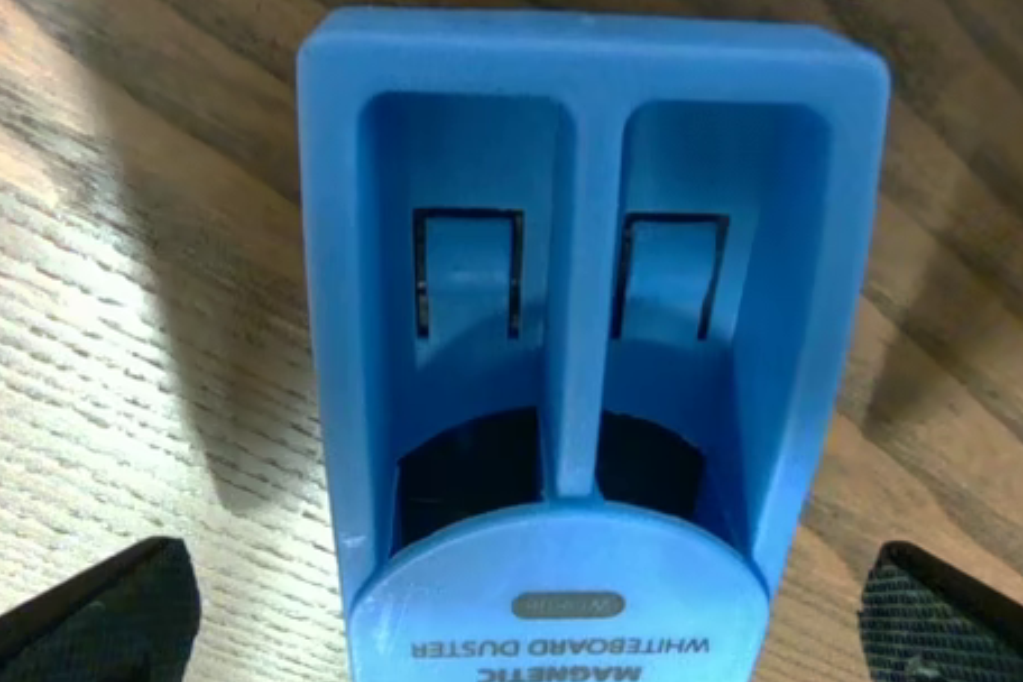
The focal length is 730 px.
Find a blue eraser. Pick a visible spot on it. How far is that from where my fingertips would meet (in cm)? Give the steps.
Where the fingertips would meet: pixel (516, 579), depth ≈ 9.5 cm
Blue eraser: pixel (591, 176), depth ≈ 6.5 cm
Forward = object depth − fingertip depth = 6.5 − 9.5 = -3.0 cm
Right of the fingertips ≈ 0.7 cm
Down from the fingertips ≈ -4.7 cm
Total distance = √(forward² + right² + down²) = √((-3.0)² + 0.7² + (-4.7)²) = 5.6 cm
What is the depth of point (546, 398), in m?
0.08
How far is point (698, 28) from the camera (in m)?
0.07
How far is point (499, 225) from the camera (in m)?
0.08
